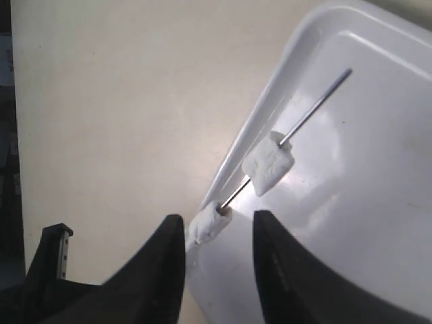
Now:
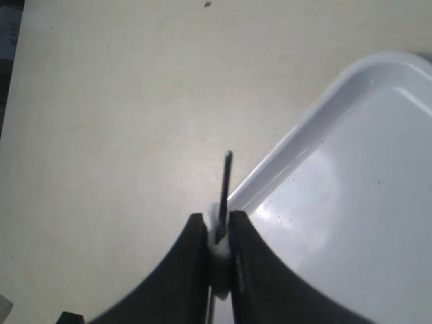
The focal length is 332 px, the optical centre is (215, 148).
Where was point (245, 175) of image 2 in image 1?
[233, 143]
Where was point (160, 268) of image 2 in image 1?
on the gripper
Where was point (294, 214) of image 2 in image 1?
hidden
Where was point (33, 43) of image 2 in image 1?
[27, 65]
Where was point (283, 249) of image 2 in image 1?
[276, 201]
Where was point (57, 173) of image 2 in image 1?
[76, 180]
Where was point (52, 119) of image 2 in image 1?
[60, 132]
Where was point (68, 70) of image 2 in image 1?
[63, 83]
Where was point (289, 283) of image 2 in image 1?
on the gripper
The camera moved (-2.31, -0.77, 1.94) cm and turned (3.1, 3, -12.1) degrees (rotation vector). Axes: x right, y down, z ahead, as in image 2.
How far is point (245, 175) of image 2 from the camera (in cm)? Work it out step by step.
Same point in image 1: (233, 143)
Lens distortion: small
Without the rotation = (233, 143) rotated by (-3.1, -3, 12.1) degrees = (214, 163)
Shift in x = 214 − 245 = -31 px
Pixels from centre = 214 − 215 = -1 px
Depth = (focal length × move right − pixels from centre × move ahead) / shift = (332 × (-2.31) − (-1) × 1.94) / (-31) = (-766.92 − (-1.94)) / (-31) = -764.98 / (-31) = 24.7 cm
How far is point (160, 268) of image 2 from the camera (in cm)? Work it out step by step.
Same point in image 1: it moves with the camera, so can't triangulate
Estimated depth ≈ 8.1 cm
